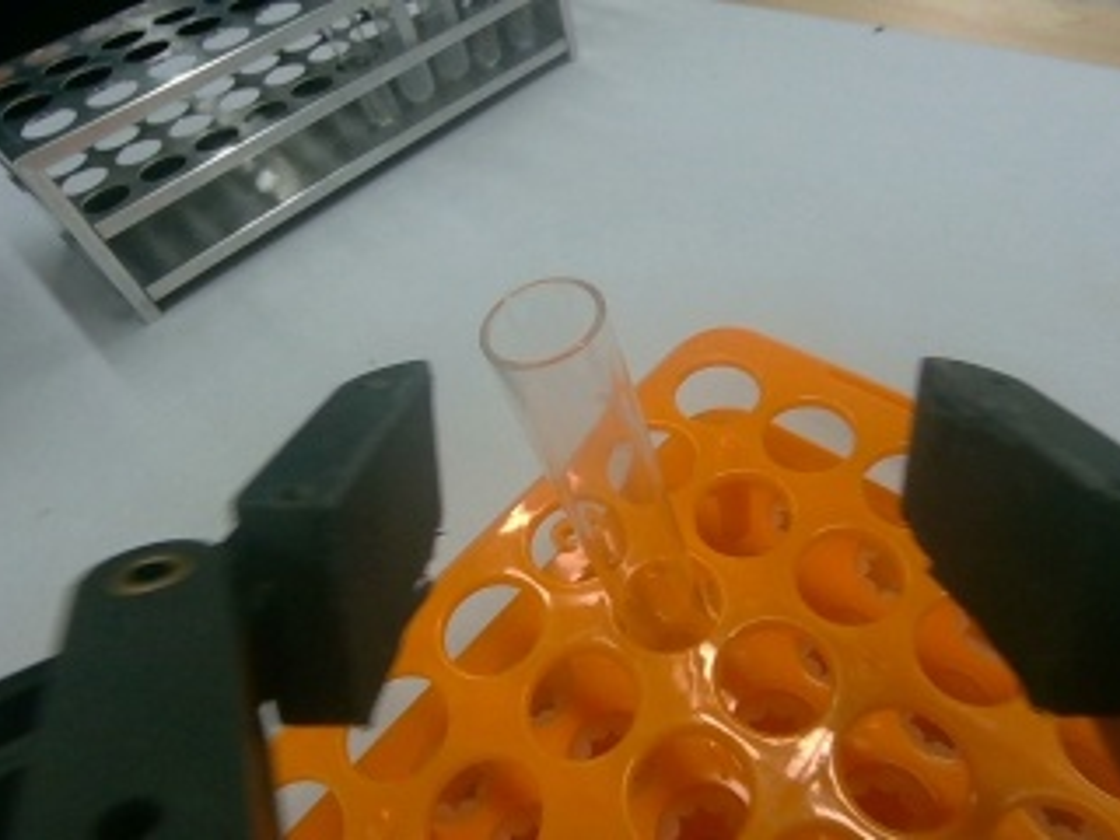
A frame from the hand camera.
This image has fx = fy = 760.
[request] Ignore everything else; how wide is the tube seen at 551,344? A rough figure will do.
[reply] 14 millimetres.
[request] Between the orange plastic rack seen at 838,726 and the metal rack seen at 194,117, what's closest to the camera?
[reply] The orange plastic rack.
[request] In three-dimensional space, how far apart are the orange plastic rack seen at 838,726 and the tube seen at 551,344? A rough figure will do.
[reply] 74 millimetres.
